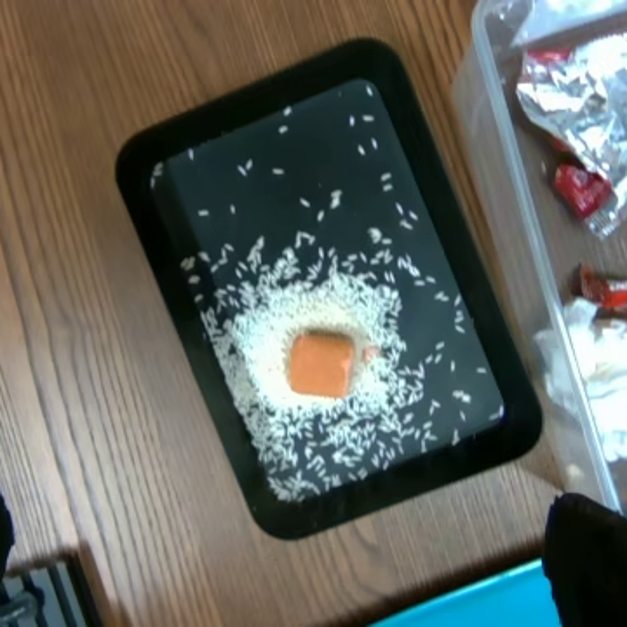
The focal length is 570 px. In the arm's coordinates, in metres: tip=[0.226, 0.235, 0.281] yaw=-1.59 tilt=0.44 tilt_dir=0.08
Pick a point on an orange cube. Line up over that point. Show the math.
Orange cube: at (321, 359)
Going straight down, the gripper lands at: (295, 361)
Error right in the picture ≈ 0.016 m
Error up in the picture ≈ 0.001 m
Picture right, in the arm's axes = (cos(yaw), sin(yaw)) = (cos(-1.59), sin(-1.59)) = (-0.019, -1.000)
Picture up, in the arm's axes = (-sin(yaw), cos(yaw)) = (1.000, -0.019)
Move = error right × picture right + error up × picture up = 0.016 × (-0.019, -1.000) + 0.001 × (1.000, -0.019) = (0.001, -0.016) m
New position = tip + move = (0.226, 0.235) + (0.001, -0.016) = (0.227, 0.219) m
Length of the move = √(0.001² + (-0.016)²) = 0.016 m
Lined up already (within 0.02 m)? 0.016 < 0.02, so yes
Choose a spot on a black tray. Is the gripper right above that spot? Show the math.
Black tray: at (359, 61)
Going straight down, the gripper lands at: (295, 361)
Error right in the picture ≈ 0.038 m
Error up in the picture ≈ 0.194 m
Picture right, in the arm's axes = (cos(yaw), sin(yaw)) = (cos(-1.59), sin(-1.59)) = (-0.019, -1.000)
Picture up, in the arm's axes = (-sin(yaw), cos(yaw)) = (1.000, -0.019)
Move = error right × picture right + error up × picture up = 0.038 × (-0.019, -1.000) + 0.194 × (1.000, -0.019) = (0.193, -0.042) m
New position = tip + move = (0.226, 0.235) + (0.193, -0.042) = (0.419, 0.193) m
Length of the move = √(0.193² + (-0.042)²) = 0.198 m
Lined up (within 0.02 m)? 0.198 ≥ 0.02, so no
